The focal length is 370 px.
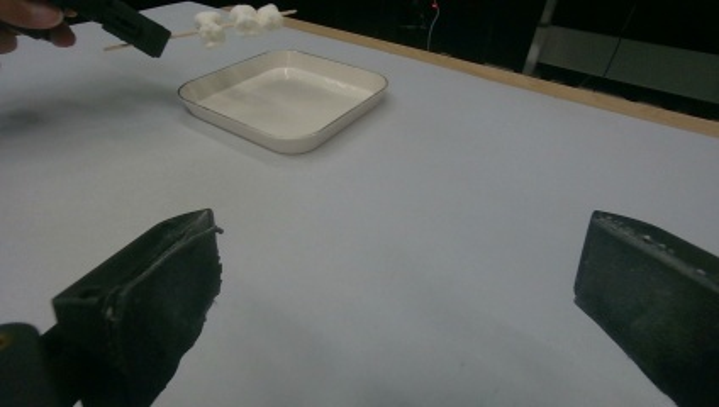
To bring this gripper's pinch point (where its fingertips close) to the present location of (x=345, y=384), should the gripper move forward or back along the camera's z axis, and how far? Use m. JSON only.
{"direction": "forward", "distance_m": 0.043}

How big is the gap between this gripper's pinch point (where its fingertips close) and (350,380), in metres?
0.082

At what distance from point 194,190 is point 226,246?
0.196 ft

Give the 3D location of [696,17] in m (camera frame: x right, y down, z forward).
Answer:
(1.191, -0.655, 1.300)

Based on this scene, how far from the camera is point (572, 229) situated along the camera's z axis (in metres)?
0.230

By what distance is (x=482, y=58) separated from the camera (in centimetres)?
170.7

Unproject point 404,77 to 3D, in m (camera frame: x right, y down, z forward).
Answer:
(0.050, -0.138, 0.405)

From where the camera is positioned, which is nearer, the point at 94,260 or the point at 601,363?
the point at 601,363

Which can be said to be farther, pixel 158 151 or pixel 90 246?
pixel 158 151

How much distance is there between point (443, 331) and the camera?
0.574 ft

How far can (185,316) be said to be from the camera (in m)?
0.072

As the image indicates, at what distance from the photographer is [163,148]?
0.283m

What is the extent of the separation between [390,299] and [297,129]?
6.91 inches

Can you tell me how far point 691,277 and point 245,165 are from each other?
0.833ft

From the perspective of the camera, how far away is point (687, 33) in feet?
4.354

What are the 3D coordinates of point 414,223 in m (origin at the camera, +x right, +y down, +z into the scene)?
(0.035, 0.012, 0.230)

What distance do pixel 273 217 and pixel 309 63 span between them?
23.0 cm

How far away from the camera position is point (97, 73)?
38.5cm

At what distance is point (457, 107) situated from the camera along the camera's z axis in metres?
0.353

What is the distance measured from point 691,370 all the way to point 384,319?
127 millimetres

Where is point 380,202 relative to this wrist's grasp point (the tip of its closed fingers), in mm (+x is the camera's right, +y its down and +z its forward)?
(6, -7, 132)

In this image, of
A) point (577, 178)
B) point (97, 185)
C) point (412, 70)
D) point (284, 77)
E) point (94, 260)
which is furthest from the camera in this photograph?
point (412, 70)

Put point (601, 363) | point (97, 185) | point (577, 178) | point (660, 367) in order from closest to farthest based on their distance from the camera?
point (660, 367)
point (601, 363)
point (97, 185)
point (577, 178)

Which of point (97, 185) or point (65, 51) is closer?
point (97, 185)

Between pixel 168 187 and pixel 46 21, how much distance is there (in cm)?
13.4

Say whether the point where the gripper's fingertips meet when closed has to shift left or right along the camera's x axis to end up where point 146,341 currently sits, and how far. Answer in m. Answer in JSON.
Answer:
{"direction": "left", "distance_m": 0.044}

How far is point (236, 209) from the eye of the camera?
0.770ft
